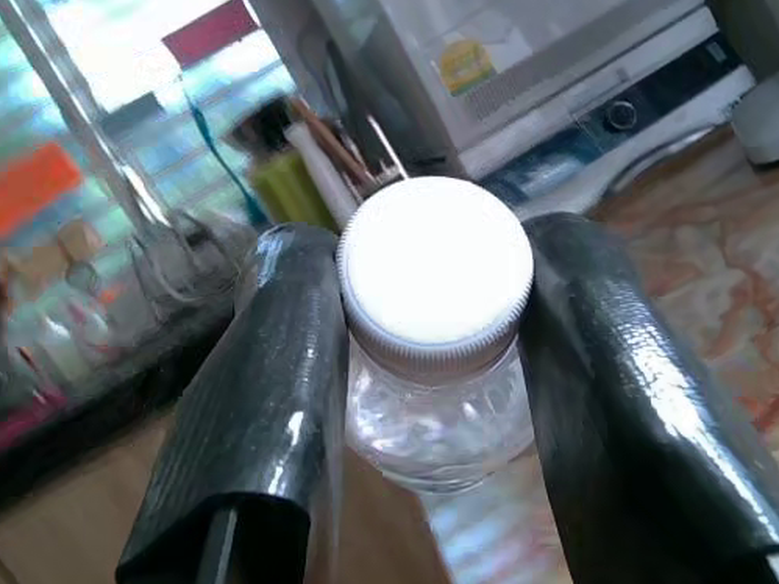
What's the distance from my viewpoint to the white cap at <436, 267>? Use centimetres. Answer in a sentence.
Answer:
Along the camera's viewing axis, the white cap at <436, 267> is 8.7 cm out.
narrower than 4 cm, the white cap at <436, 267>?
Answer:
Yes.
